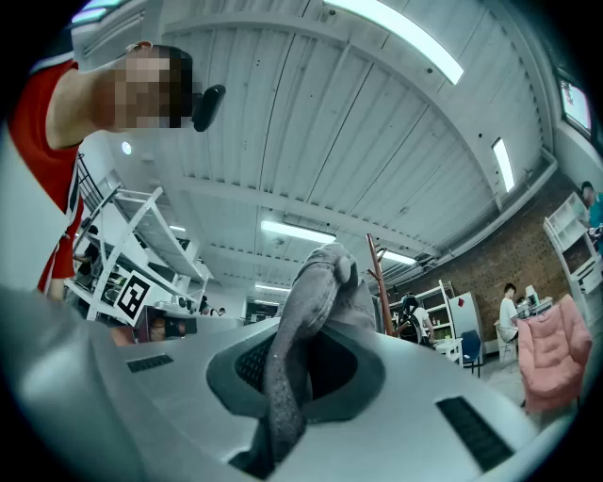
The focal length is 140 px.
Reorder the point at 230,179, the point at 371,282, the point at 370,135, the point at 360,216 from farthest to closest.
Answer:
the point at 371,282, the point at 360,216, the point at 230,179, the point at 370,135

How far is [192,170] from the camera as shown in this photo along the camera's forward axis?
1588mm

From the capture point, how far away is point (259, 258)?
3.425m

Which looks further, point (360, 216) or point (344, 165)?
point (360, 216)

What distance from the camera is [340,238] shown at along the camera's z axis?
8.875 ft

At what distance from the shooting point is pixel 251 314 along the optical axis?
475.2 cm

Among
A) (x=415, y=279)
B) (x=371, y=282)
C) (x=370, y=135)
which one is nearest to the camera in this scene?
(x=370, y=135)

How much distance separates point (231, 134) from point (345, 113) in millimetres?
1206

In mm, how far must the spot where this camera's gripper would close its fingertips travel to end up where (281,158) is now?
1738

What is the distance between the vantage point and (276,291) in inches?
182.79

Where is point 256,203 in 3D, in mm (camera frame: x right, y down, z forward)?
(-619, -509, 1869)

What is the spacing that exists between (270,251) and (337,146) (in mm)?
2549

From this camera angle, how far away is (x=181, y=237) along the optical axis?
12.661ft

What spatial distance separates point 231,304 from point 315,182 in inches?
201.46

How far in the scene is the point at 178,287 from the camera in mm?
2052

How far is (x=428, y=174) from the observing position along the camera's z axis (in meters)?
1.436

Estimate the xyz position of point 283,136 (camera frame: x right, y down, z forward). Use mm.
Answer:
(-198, -1107, 1297)

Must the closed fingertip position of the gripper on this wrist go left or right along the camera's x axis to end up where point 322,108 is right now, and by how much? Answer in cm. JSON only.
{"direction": "right", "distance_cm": 20.2}

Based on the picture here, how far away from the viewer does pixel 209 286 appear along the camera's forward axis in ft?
15.436

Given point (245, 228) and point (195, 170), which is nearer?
point (195, 170)

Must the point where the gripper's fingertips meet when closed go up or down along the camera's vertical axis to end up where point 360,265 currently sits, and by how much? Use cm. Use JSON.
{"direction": "down", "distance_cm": 58.4}

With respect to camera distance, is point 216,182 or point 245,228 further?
point 245,228

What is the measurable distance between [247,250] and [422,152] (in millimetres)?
3676

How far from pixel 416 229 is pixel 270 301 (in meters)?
4.920

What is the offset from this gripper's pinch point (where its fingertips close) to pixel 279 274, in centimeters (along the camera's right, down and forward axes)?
(-66.6, 94.6, 403.9)

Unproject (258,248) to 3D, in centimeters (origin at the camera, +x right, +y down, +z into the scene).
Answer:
(-98.6, 16.3, 315.9)

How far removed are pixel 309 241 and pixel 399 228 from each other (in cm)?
174.3
